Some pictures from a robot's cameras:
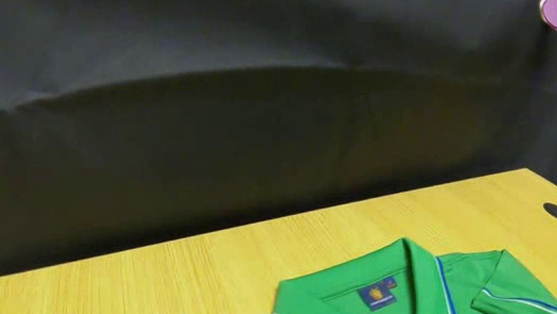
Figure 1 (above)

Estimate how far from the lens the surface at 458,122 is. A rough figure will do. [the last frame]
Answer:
~42 centimetres
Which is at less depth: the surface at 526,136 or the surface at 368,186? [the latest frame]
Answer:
The surface at 368,186
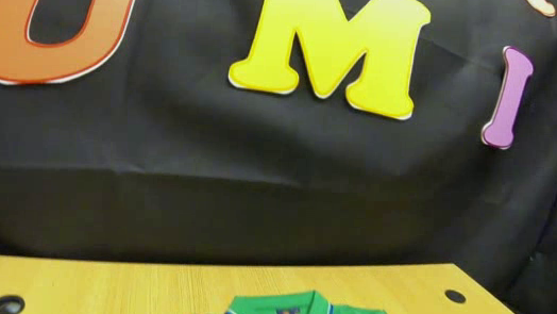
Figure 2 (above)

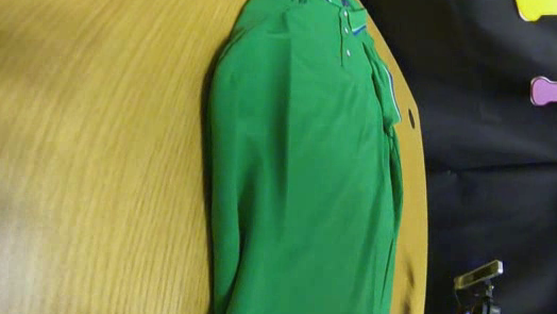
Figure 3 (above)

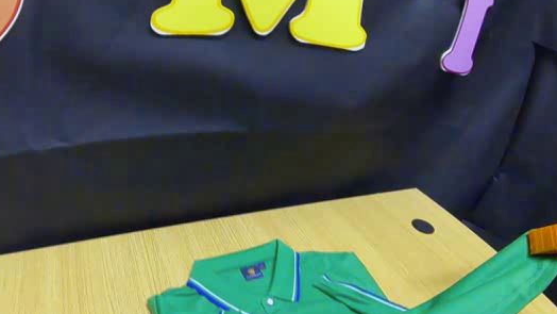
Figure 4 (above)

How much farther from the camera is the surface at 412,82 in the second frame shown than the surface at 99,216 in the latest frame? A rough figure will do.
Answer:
13 centimetres
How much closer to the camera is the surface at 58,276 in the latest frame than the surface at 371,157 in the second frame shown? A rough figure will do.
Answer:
21 centimetres
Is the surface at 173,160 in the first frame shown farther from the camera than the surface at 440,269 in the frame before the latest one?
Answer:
Nope
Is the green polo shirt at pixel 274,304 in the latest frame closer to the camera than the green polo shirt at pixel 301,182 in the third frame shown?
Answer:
Nope
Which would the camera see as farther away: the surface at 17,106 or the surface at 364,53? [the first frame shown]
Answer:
The surface at 364,53
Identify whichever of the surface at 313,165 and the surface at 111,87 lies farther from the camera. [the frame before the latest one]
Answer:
The surface at 313,165
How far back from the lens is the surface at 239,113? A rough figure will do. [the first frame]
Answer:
~30 centimetres
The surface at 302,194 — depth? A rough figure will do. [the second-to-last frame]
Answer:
~21 centimetres
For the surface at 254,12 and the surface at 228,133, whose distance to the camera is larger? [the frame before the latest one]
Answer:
The surface at 254,12
